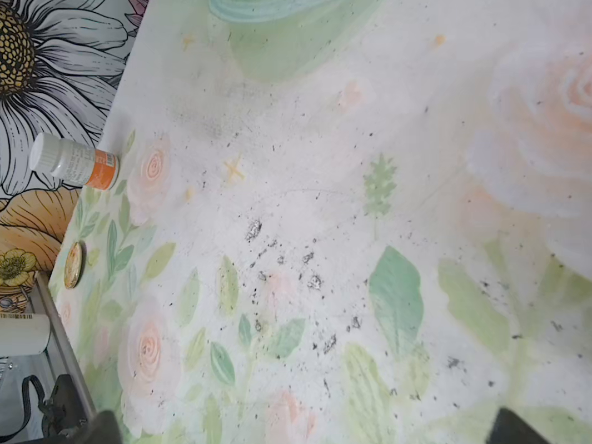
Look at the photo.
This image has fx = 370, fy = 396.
Need the camera-distance difference: the surface at column 160, row 379 minus the surface at column 418, row 248.
A: 133 millimetres
B: 91 millimetres
A: 133 millimetres
which one closer to camera, the surface at column 185, row 209 or the surface at column 553, row 228?
A: the surface at column 553, row 228
B: the surface at column 185, row 209
A: the surface at column 553, row 228
Give me the depth of the surface at column 439, row 107.
A: 355 millimetres
B: 201 millimetres
B: 201 millimetres
Quick one: depth of the surface at column 488, row 11?
A: 192 millimetres
B: 305 millimetres
A: 192 millimetres
Can you tell how far the surface at column 393, row 214 is from the camera?
A: 208 millimetres
B: 428 millimetres
A: 208 millimetres
